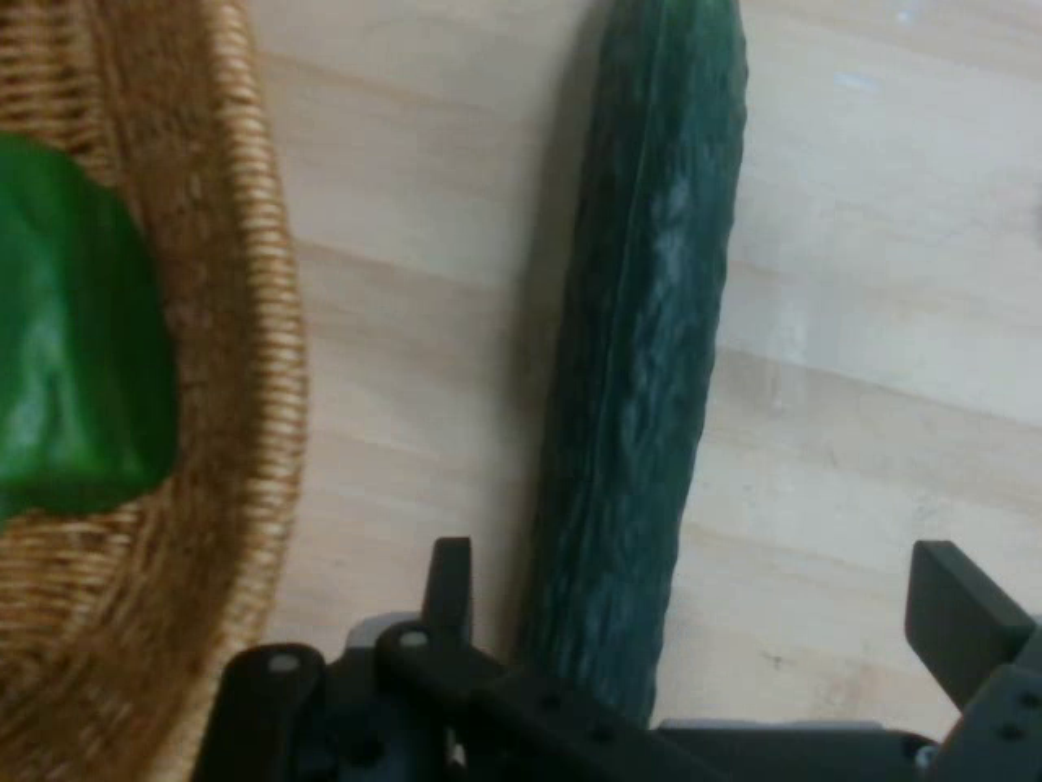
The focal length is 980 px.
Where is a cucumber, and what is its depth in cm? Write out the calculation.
Location: (663, 145)
Opposite edges: (559, 342), (712, 365)
Size in the image = sqrt((712 - 559)^2 + (365 - 342)^2) = 155 px
Physical size: about 3.8 cm
Depth = focal length * physical size / size in the image = 980 * 3.8 / 155 = 24.0 cm
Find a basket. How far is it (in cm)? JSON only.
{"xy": [127, 603], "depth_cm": 24.1}
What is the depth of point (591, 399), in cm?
23.2
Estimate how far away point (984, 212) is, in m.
0.280
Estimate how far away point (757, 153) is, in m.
0.276
